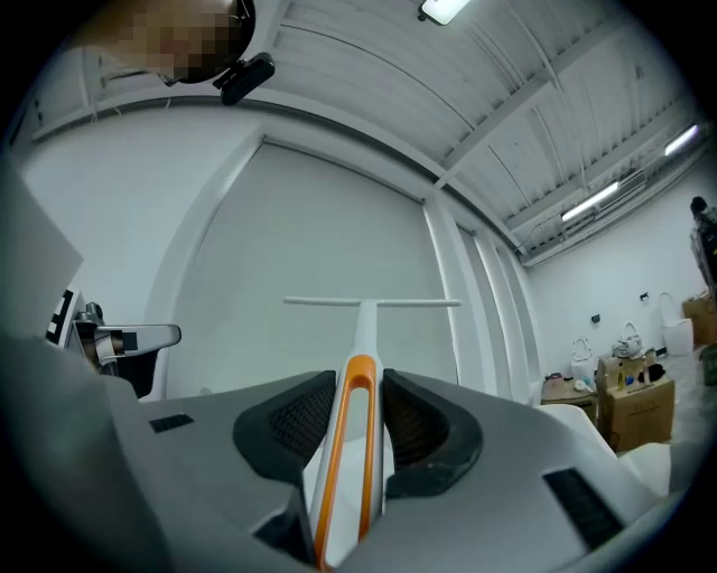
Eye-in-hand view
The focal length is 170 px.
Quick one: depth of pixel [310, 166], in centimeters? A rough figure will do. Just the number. 102
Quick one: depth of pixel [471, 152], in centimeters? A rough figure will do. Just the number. 111
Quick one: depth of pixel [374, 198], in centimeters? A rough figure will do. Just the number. 120
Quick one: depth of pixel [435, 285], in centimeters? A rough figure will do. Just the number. 116
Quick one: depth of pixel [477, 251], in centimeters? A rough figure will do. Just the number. 183
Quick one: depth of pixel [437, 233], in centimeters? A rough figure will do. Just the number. 135
